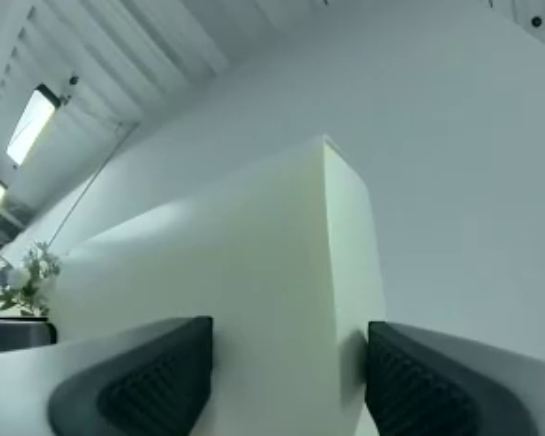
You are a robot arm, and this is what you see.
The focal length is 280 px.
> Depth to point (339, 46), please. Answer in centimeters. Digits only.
66.7
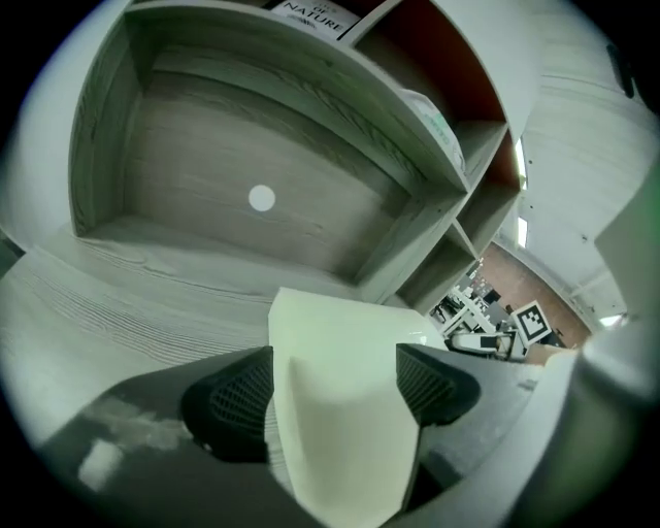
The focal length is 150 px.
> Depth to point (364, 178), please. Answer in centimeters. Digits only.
28.9
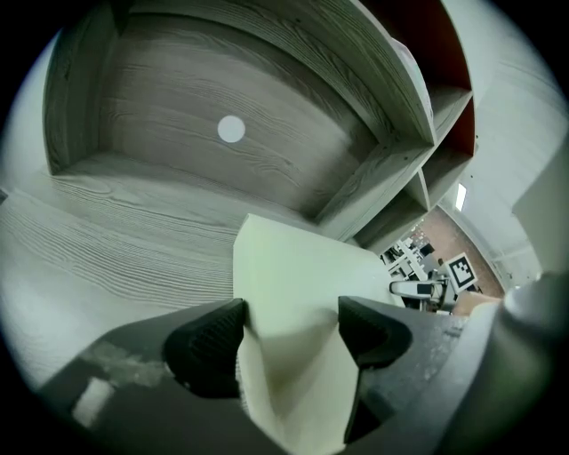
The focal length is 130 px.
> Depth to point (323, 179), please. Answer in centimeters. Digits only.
31.7
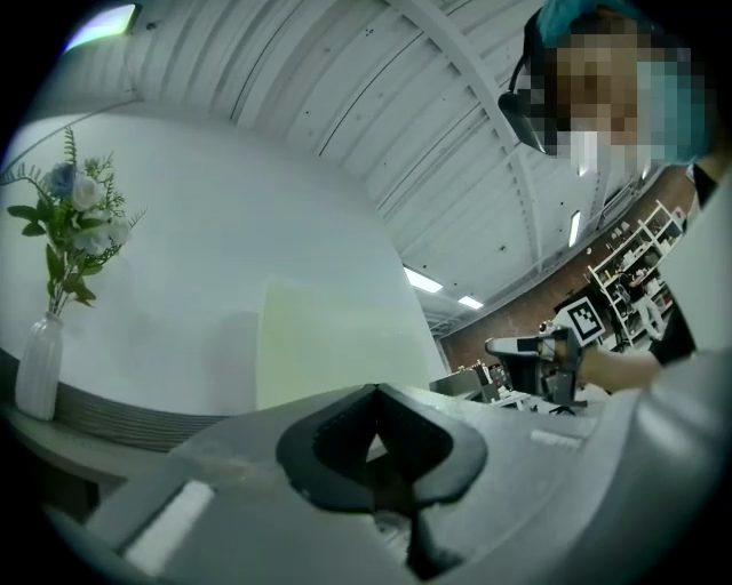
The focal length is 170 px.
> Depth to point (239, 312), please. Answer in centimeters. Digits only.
26.1
